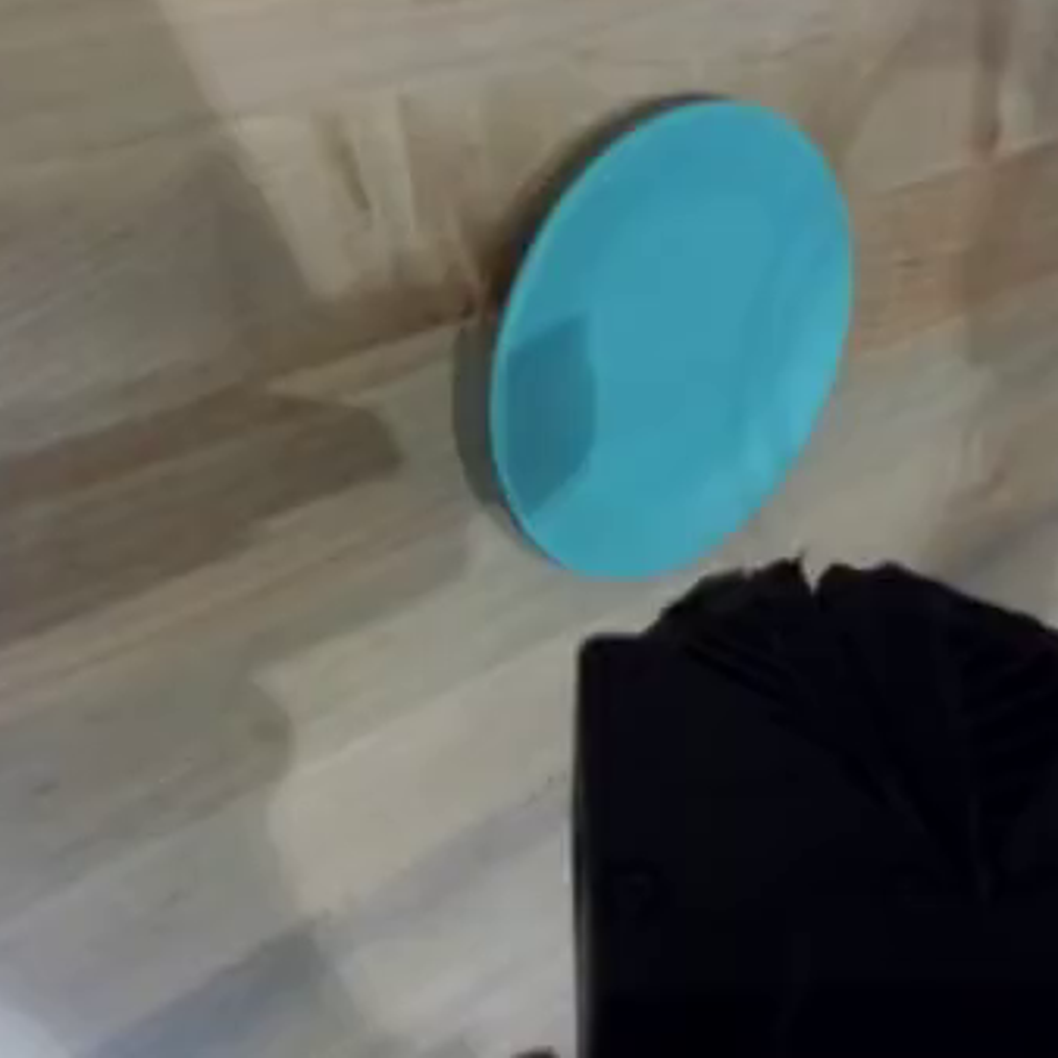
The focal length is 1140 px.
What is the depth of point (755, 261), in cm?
27.7
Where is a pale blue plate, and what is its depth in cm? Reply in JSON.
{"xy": [680, 292], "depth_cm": 26.5}
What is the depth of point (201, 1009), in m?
0.265
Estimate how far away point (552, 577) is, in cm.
28.3
